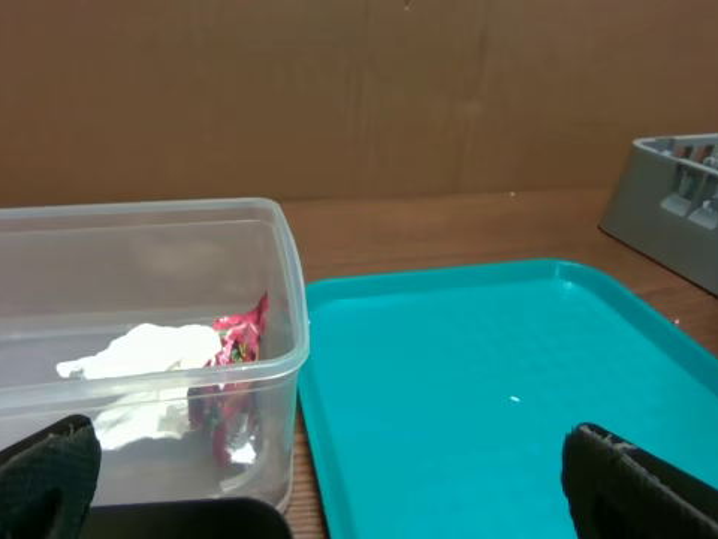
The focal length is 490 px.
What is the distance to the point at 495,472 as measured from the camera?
284 millimetres

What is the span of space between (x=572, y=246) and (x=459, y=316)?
21.5 centimetres

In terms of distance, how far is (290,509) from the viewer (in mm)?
257

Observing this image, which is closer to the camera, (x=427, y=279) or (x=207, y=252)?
(x=207, y=252)

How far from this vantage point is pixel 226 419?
8.28 inches

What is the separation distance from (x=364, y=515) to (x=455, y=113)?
0.495 metres

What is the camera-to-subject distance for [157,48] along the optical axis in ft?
1.644

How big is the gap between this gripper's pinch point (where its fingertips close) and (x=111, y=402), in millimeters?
135

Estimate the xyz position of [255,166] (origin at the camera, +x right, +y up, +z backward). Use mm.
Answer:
(-127, 125, -588)

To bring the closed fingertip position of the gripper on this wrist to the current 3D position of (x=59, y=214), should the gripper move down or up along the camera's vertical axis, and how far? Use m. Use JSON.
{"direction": "up", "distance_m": 0.072}

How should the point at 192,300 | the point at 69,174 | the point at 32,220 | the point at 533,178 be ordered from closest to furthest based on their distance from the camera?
1. the point at 32,220
2. the point at 192,300
3. the point at 69,174
4. the point at 533,178

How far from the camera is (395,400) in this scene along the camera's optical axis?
1.078 ft

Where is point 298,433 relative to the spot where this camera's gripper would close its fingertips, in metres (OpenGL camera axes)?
(-0.031, -0.067, -0.202)

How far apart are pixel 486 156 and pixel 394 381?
40.8cm

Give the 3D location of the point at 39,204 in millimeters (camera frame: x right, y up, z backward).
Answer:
(-380, 78, -555)

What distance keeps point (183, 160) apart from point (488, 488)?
18.78 inches

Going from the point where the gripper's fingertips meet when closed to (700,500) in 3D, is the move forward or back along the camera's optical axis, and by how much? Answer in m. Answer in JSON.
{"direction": "back", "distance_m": 0.028}

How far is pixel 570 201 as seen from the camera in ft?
2.188

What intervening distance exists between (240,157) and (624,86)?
504 mm

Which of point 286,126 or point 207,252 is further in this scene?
point 286,126

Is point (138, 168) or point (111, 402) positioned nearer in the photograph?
point (111, 402)

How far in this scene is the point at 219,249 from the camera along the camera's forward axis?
0.355m

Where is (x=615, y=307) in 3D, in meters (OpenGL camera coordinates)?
(0.224, -0.034, -0.436)

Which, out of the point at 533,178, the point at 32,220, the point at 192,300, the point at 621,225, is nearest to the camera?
the point at 32,220

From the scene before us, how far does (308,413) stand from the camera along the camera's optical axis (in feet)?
0.978

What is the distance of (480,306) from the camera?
0.430 meters

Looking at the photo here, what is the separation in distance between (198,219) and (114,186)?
0.954 feet
